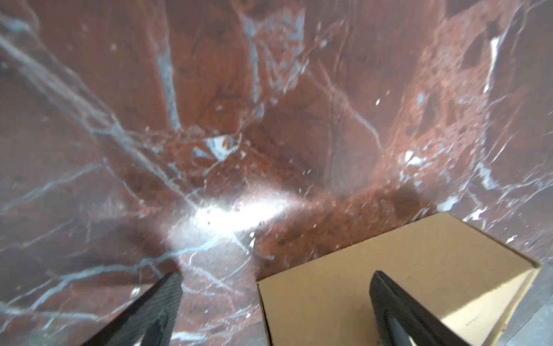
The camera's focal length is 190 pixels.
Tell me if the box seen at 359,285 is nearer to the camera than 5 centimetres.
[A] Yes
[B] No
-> B
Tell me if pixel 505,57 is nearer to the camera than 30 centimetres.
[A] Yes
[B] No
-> A
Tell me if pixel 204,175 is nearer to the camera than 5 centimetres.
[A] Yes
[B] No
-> B
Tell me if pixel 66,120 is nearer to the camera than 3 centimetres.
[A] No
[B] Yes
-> A
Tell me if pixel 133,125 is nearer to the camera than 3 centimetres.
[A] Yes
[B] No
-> B
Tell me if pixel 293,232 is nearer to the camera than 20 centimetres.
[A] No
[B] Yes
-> B
